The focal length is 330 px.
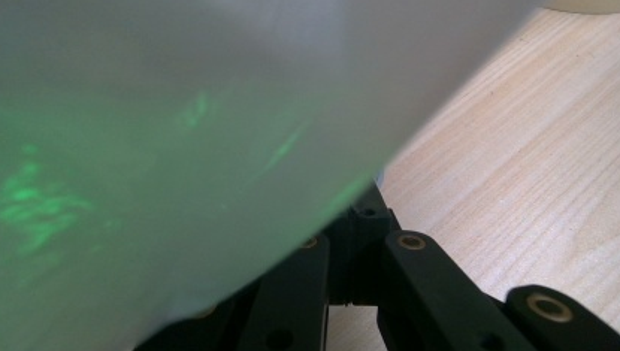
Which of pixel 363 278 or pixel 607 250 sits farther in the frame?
pixel 607 250

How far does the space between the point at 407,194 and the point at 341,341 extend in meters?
0.055

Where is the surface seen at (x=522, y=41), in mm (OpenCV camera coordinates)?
(109, -69, 165)

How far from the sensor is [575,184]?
0.419 ft

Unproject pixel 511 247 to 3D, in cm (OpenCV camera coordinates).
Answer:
(7.4, 2.6, 11.7)

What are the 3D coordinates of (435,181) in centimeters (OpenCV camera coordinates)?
(5.0, 0.2, 12.9)

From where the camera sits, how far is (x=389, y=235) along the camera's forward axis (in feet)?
0.248

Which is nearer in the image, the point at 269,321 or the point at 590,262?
the point at 269,321

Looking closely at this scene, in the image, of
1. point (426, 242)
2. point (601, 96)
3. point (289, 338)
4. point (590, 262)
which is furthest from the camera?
point (601, 96)

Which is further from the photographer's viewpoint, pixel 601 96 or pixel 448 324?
pixel 601 96

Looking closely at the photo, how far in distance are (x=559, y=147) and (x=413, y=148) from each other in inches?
2.65

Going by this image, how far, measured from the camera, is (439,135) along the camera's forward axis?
0.433 ft

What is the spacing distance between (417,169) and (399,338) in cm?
7.4

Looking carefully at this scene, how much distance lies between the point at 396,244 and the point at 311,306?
27 millimetres

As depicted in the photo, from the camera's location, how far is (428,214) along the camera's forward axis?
4.80 inches

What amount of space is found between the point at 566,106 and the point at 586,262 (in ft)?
0.235

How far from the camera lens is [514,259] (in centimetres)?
11.5

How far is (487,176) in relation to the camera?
5.11 inches

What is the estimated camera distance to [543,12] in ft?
0.568

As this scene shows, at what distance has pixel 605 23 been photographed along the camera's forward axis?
16.8cm

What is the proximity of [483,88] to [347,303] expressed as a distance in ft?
0.397

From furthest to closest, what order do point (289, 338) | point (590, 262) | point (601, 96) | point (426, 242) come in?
point (601, 96)
point (590, 262)
point (426, 242)
point (289, 338)

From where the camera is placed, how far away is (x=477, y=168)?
0.132 meters
